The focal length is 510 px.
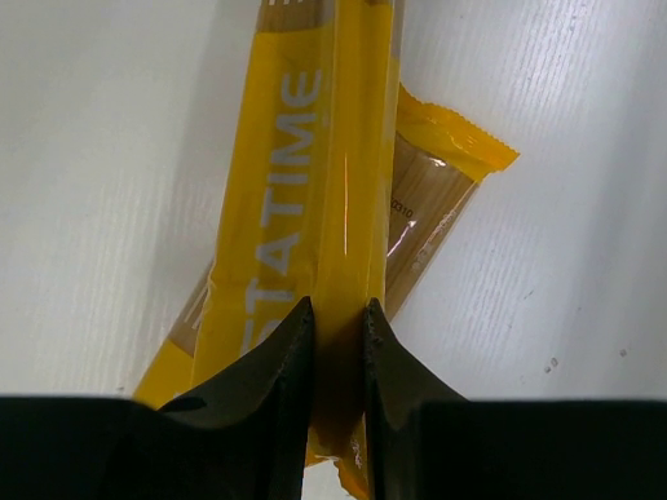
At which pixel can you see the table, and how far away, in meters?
(89, 129), 0.231 meters

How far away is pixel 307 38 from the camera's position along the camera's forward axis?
0.560 feet

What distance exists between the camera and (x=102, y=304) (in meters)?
0.240

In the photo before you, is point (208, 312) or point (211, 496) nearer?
point (211, 496)

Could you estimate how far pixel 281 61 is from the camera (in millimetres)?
174

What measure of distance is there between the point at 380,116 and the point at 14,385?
213 millimetres

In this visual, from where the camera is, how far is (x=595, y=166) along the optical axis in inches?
9.74

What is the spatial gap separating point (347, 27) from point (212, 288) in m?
0.093

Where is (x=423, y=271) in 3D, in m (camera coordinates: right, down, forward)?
(0.041, 0.010, 0.229)

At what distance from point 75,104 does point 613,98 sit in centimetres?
25.4

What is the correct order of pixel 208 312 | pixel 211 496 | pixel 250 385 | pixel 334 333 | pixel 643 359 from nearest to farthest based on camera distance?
pixel 211 496 < pixel 250 385 < pixel 334 333 < pixel 208 312 < pixel 643 359

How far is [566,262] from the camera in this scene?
25.2 centimetres

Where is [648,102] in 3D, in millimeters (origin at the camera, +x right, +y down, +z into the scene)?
(158, -74, 245)

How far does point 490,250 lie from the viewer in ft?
0.816

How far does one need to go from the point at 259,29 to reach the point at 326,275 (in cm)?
9.9

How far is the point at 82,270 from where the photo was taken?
23.7 centimetres

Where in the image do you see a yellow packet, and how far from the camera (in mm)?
[334,129], 142 mm

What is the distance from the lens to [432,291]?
24.9 cm

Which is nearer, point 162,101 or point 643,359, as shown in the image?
point 162,101
